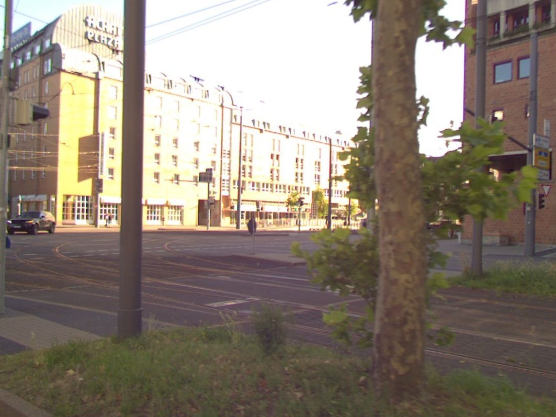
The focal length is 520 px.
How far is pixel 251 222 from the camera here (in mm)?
19994

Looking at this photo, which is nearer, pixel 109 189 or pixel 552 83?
pixel 552 83

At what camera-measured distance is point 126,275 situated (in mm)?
12854

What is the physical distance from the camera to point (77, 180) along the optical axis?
67571mm

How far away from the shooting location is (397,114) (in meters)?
3.93

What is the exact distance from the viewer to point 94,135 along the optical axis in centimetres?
6948

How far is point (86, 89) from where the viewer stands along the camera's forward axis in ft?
225

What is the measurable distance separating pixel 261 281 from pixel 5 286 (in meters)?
5.55

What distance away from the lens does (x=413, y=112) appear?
3.24 m

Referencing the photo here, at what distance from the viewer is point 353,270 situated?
1490 cm

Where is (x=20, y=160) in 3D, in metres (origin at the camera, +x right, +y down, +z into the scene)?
(-37.76, -6.86, 75.65)

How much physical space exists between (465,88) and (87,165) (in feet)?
161

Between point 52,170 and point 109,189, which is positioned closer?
point 52,170

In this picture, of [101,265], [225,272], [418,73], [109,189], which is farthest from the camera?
[109,189]

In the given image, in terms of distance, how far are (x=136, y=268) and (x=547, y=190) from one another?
76.4ft

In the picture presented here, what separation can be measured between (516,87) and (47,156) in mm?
56725

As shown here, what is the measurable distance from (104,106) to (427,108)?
72.8 meters

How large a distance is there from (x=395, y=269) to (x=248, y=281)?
16.1 feet

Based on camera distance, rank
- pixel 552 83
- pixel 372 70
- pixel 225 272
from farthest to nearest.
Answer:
1. pixel 552 83
2. pixel 225 272
3. pixel 372 70

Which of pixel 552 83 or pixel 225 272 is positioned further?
pixel 552 83

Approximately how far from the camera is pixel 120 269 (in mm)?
14554

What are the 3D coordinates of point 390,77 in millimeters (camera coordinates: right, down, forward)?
(713, -809, 3314)

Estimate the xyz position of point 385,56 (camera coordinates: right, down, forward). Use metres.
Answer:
(0.68, -0.94, 3.32)
